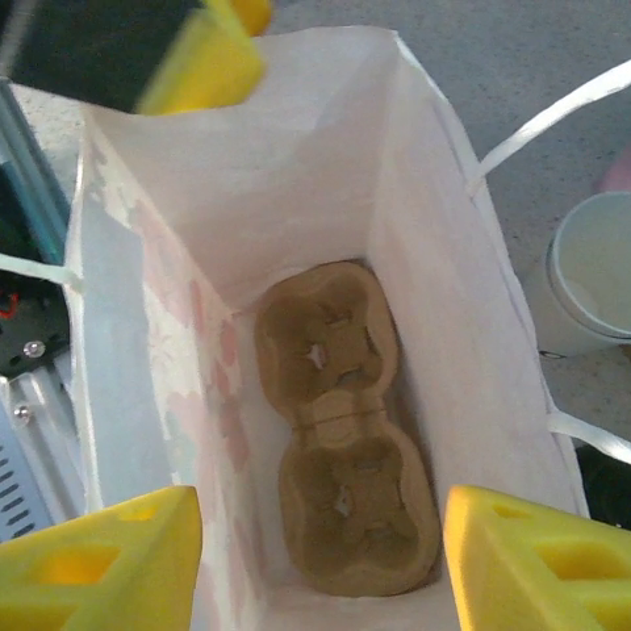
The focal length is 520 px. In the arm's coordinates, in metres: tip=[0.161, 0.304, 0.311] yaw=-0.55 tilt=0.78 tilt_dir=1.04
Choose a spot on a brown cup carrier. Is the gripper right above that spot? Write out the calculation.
Brown cup carrier: pixel (346, 493)
Spot straight below the gripper: (331, 495)
Error right in the image ≈ 0.011 m
Error up in the image ≈ 0.001 m
Image right, in the arm's axes = (cos(yaw), sin(yaw)) = (cos(-0.55), sin(-0.55)) = (0.853, -0.523)
Image up, in the arm's axes = (-sin(yaw), cos(yaw)) = (0.523, 0.853)
Move = error right × image right + error up × image up = 0.011 × (0.853, -0.523) + 0.001 × (0.523, 0.853) = (0.010, -0.005) m
New position = tip + move = (0.161, 0.304) + (0.010, -0.005) = (0.171, 0.299) m
Distance to move = √(0.010² + (-0.005)²) = 0.011 m
Lined up (within 0.02 m)? 0.011 < 0.02, so yes
